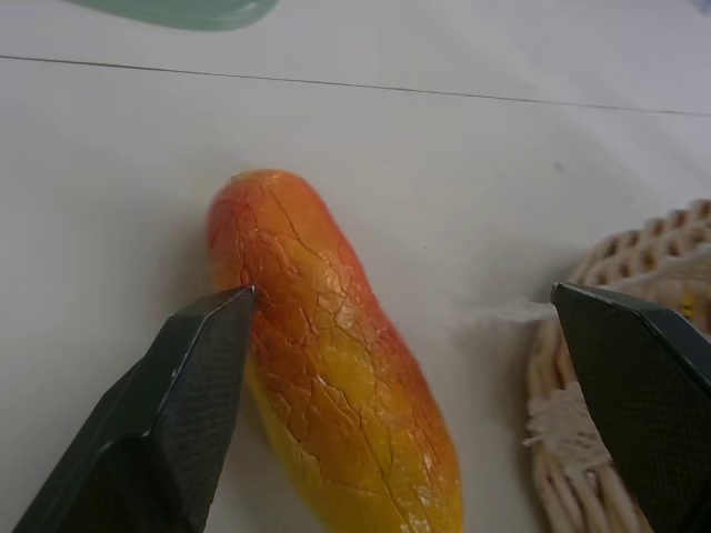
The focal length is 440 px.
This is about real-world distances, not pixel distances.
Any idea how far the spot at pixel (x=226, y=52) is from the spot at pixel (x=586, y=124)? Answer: Approximately 22 centimetres
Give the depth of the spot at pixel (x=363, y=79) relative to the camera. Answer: Approximately 20 centimetres
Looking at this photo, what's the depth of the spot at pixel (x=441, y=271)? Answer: Approximately 18 centimetres
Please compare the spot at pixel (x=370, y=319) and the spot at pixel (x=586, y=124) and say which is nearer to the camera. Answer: The spot at pixel (x=370, y=319)
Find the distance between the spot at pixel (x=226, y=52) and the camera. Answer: Approximately 18 centimetres
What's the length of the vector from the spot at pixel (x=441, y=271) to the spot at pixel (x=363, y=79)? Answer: Approximately 10 centimetres
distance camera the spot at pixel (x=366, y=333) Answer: Approximately 11 centimetres
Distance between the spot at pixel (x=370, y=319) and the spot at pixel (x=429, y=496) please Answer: Approximately 4 centimetres
